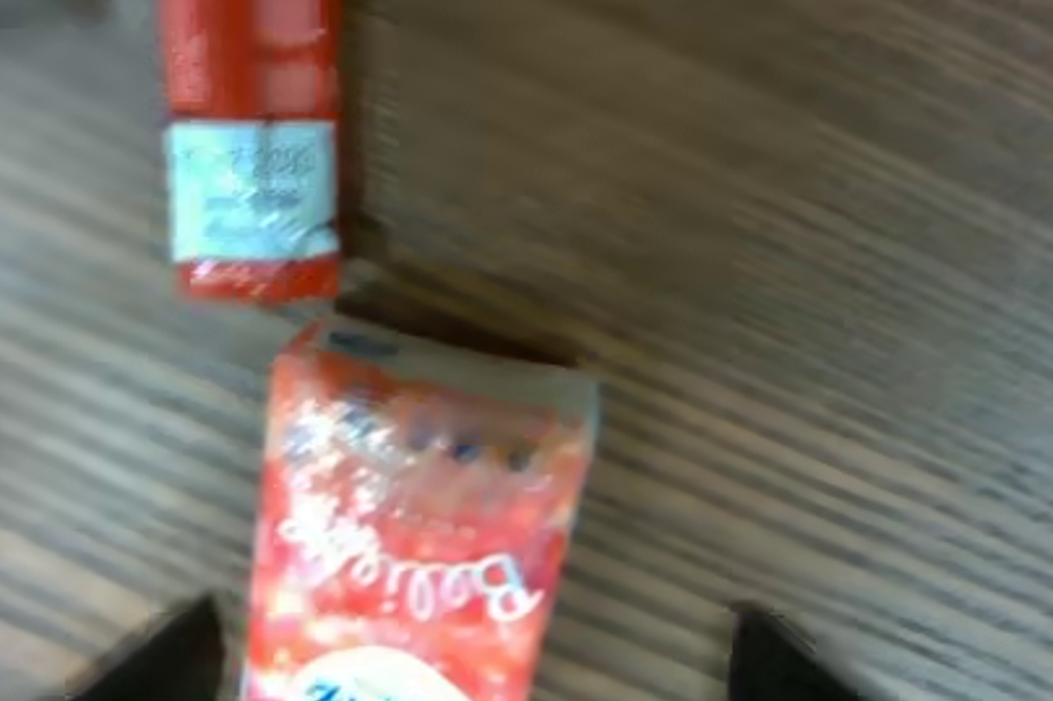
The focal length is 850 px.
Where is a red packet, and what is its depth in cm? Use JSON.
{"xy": [418, 551], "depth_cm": 13.2}
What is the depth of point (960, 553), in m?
0.154
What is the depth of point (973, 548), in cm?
15.3
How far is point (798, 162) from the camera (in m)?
0.139
